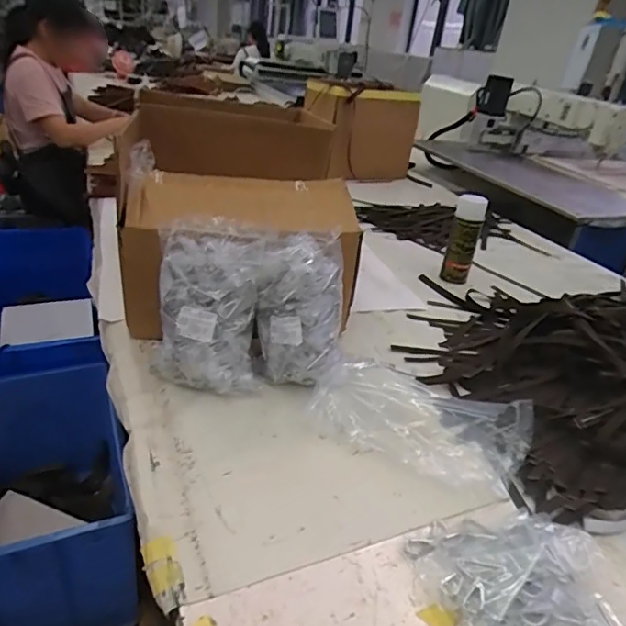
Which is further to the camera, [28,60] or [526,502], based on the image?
[28,60]

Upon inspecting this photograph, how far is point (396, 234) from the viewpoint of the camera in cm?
144.7

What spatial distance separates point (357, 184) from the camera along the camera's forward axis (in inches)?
76.24

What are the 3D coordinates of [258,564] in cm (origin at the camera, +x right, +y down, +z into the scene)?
(-5.5, 25.2, 51.2)

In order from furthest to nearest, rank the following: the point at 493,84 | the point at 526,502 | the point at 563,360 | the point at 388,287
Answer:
1. the point at 493,84
2. the point at 388,287
3. the point at 563,360
4. the point at 526,502

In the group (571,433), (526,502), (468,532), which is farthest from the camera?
(571,433)

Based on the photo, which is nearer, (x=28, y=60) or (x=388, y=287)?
(x=388, y=287)

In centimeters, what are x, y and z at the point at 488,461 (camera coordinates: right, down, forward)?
(23.4, 19.8, 68.3)

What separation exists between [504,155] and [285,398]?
1830 mm

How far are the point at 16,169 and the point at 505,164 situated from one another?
1953 millimetres

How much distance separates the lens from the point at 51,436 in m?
1.54

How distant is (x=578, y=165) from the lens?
2211mm

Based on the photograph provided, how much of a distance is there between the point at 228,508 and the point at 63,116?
1.95 m

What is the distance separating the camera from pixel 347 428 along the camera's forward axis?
2.289ft

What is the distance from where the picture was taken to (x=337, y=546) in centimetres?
54.5

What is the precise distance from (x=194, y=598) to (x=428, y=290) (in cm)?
91.1

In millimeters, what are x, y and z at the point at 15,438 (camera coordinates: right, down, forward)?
(-865, 364, 1487)

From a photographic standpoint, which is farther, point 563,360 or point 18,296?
point 18,296

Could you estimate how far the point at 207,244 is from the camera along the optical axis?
27.93 inches

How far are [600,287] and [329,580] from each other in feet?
3.60

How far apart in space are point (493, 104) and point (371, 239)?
108.1 centimetres

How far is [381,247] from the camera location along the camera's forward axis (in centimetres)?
133.8

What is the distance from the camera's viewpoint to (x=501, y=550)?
0.53 m
